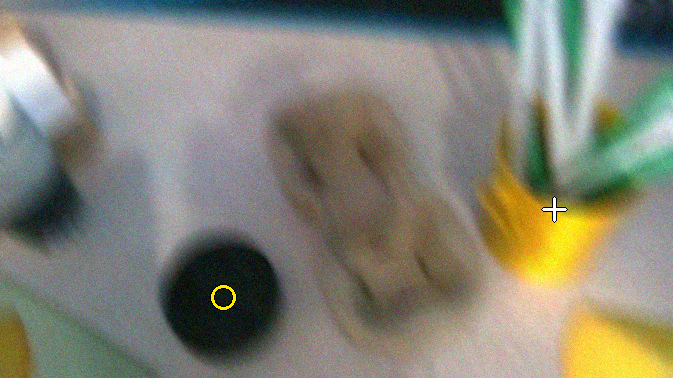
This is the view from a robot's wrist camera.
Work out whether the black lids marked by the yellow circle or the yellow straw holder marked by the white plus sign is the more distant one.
the black lids

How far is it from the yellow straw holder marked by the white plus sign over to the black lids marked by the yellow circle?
24.7 cm

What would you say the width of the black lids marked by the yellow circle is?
8.9 cm

